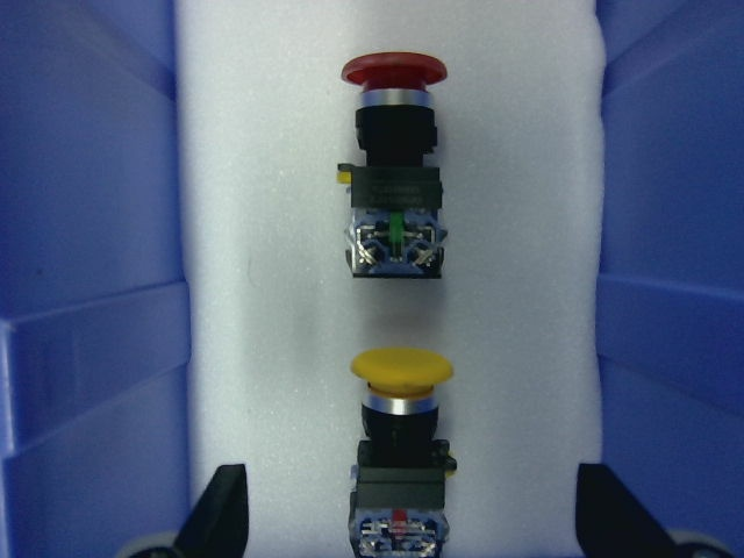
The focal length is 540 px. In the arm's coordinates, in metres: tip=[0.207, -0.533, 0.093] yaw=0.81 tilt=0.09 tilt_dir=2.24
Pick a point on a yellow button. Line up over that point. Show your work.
Yellow button: at (396, 371)
Spot straight below the gripper: (409, 437)
Error right in the image: about -0.005 m
Error up in the image: about 0.024 m
Image right, in the arm's axes = (cos(yaw), sin(yaw)) = (cos(0.81), sin(0.81)) = (0.689, 0.724)
Image up, in the arm's axes = (-sin(yaw), cos(yaw)) = (-0.724, 0.689)
Move = error right * image right + error up * image up = -0.005 * (0.689, 0.724) + 0.024 * (-0.724, 0.689) = (-0.021, 0.013) m
New position = tip + move = (0.207, -0.533) + (-0.021, 0.013) = (0.186, -0.520) m
Length of the move = sqrt((-0.021)^2 + 0.013^2) = 0.025 m
Lined up already (within 0.02 m)? 0.025 >= 0.02, so no
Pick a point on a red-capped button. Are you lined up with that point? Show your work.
Red-capped button: at (384, 70)
Spot straight below the gripper: (409, 437)
Error right in the image: about -0.007 m
Error up in the image: about 0.130 m
Image right, in the arm's axes = (cos(yaw), sin(yaw)) = (cos(0.81), sin(0.81)) = (0.689, 0.724)
Image up, in the arm's axes = (-sin(yaw), cos(yaw)) = (-0.724, 0.689)
Move = error right * image right + error up * image up = -0.007 * (0.689, 0.724) + 0.130 * (-0.724, 0.689) = (-0.099, 0.085) m
New position = tip + move = (0.207, -0.533) + (-0.099, 0.085) = (0.108, -0.448) m
Length of the move = sqrt((-0.099)^2 + 0.085^2) = 0.130 m
Lined up (within 0.02 m)? 0.130 >= 0.02, so no
